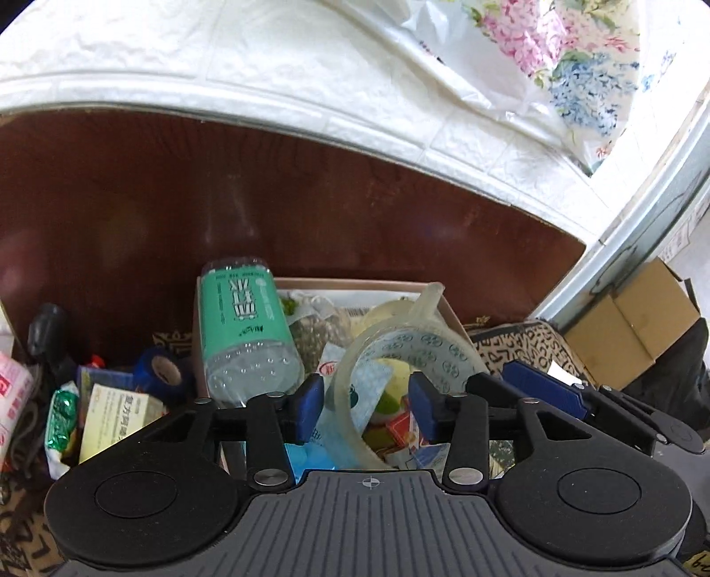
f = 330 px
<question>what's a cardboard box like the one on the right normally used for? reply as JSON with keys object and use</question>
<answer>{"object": "cardboard box", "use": "storing or shipping items"}</answer>
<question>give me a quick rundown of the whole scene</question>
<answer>A black gripper is in front of an open box packed with mixed items, including a clear bottle and a translucent ring-shaped object. Small packets and other odds and ends lie to the left, and a cardboard box is off to the right. Behind it all is a glossy brown panel with white textured material above.</answer>
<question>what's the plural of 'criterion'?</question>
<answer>Criteria</answer>
<question>Seen from the camera, which is farther off, the green-labelled bottle @ (244,320) or the brown carton @ (635,329)?</question>
<answer>The brown carton.</answer>
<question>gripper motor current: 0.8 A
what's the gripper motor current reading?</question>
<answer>0.8 A</answer>
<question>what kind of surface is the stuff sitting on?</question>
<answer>It's sitting on a dark and tan patterned cloth.</answer>
<question>Tell me if the open cardboard box @ (355,283) is beyond 0.2 m from the camera. Yes or no?</question>
<answer>Yes.</answer>
